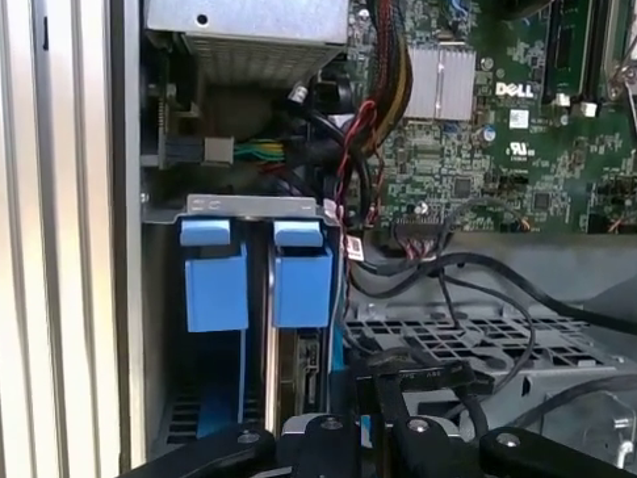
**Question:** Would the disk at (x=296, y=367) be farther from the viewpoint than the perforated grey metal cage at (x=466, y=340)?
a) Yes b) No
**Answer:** b)

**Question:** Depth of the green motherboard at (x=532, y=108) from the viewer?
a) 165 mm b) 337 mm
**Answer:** b)

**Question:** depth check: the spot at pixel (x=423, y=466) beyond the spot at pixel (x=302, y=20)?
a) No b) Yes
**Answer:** a)

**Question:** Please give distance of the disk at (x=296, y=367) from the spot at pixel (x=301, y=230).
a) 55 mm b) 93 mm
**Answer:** a)

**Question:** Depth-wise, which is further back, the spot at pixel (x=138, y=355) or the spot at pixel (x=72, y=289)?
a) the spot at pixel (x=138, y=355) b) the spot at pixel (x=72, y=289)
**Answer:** b)

